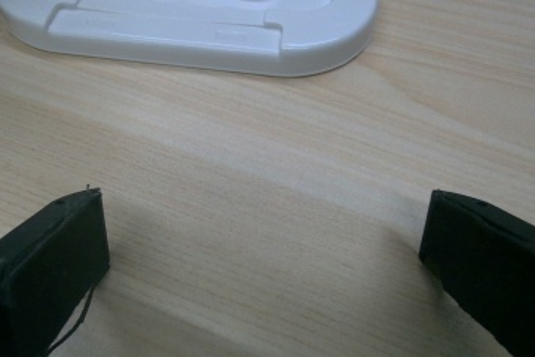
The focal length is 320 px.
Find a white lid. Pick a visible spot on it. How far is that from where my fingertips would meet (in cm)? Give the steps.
Where the fingertips would meet: pixel (259, 197), depth ≈ 11.2 cm
White lid: pixel (272, 37), depth ≈ 12.5 cm
Forward = object depth - fingertip depth = 12.5 - 11.2 = 1.3 cm
Right of the fingertips ≈ 0.6 cm
Down from the fingertips ≈ -6.1 cm
Straight-line distance = sqrt(forward^2 + right^2 + down^2) = sqrt(1.3^2 + 0.6^2 + (-6.1)^2) = 6.3 cm
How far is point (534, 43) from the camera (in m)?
0.138
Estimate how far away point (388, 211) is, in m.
0.104
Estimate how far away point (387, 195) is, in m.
0.107
